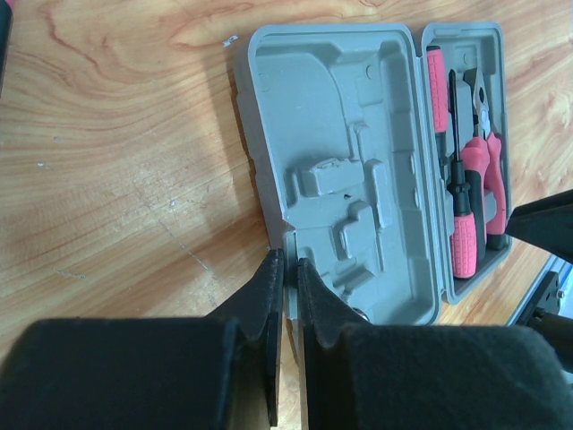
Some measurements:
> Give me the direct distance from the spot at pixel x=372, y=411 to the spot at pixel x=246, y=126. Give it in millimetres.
around 149 millimetres
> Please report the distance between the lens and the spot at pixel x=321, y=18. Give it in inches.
around 7.6 inches
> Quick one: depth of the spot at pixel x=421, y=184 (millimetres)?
around 232 millimetres
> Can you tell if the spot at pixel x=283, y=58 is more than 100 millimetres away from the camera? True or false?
true
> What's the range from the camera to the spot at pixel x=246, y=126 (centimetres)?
around 16.3 centimetres
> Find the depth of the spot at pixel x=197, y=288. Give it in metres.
around 0.163 metres
